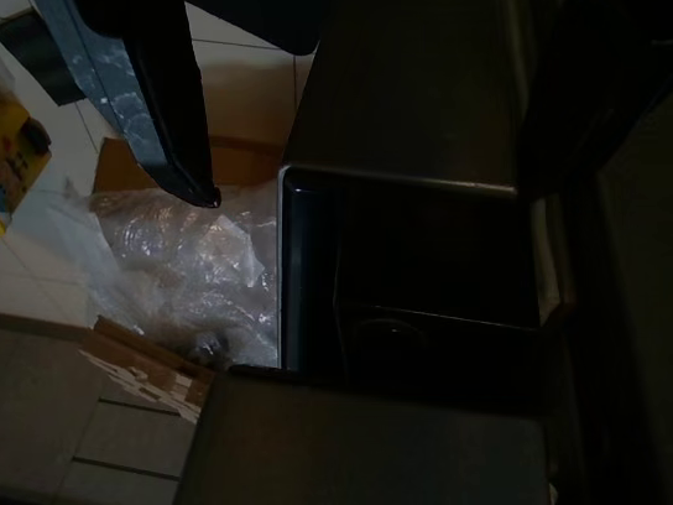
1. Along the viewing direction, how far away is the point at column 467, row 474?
2.7 in
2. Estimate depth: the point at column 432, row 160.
4.1 in
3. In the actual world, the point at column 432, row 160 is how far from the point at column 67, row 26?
2.8 in
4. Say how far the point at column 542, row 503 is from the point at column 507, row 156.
2.6 in
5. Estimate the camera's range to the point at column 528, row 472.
2.7 in
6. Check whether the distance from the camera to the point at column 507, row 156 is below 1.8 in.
no
